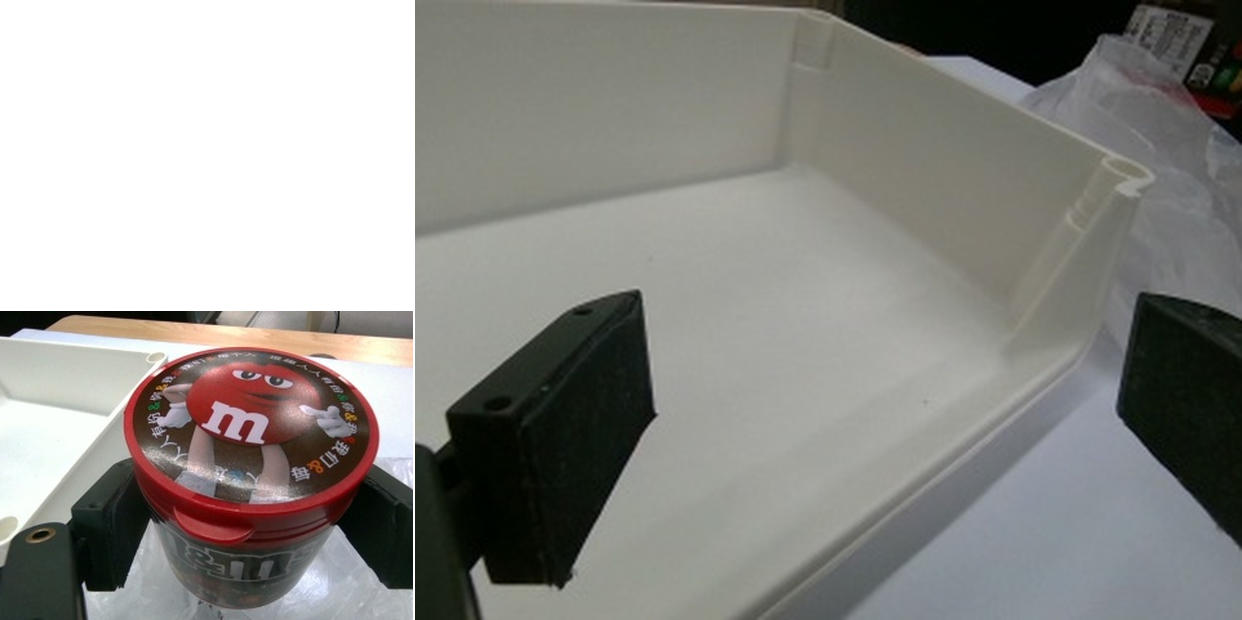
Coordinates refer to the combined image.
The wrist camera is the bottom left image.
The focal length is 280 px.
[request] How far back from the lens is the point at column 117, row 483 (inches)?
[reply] 3.1 in
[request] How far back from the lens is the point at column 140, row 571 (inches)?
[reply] 8.1 in
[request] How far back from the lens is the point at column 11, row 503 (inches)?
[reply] 11.0 in
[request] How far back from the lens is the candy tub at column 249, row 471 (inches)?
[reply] 2.4 in
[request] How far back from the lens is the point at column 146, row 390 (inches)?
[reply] 3.2 in
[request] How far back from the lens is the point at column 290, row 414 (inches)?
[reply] 2.8 in
